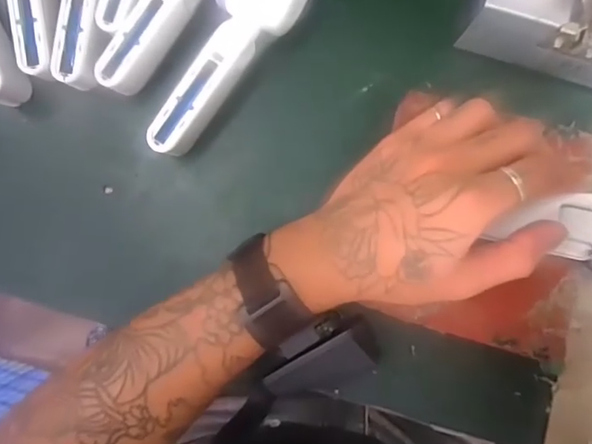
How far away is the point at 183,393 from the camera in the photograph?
31.5 centimetres

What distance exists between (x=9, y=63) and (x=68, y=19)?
0.053 m

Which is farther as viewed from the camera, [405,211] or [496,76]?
[496,76]

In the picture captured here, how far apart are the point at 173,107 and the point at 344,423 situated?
0.322 m

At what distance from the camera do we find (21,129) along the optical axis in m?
0.385

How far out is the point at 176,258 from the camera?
1.253 feet

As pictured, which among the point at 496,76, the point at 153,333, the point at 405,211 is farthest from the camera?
the point at 496,76

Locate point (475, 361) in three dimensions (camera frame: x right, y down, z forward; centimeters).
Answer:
(12.3, 9.3, 38.0)

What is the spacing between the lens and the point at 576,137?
33.0 cm

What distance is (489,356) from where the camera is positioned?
0.378 meters

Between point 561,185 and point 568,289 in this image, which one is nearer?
point 561,185

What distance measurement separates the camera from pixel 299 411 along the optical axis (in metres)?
0.501

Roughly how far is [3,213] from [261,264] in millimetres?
215

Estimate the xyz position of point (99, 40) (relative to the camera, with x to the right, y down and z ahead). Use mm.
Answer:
(-136, -126, 342)

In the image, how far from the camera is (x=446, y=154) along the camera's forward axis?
289mm

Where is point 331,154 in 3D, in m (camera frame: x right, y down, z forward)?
(0.026, -0.052, 0.385)

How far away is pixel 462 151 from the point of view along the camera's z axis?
11.40 inches

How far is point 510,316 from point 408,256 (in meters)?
0.096

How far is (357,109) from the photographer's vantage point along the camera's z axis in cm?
37.9

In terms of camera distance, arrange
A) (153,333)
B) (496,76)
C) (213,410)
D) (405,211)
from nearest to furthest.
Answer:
1. (405,211)
2. (153,333)
3. (496,76)
4. (213,410)

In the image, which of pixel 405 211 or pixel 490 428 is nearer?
pixel 405 211

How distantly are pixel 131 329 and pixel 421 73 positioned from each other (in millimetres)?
263

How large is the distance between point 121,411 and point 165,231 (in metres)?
0.124
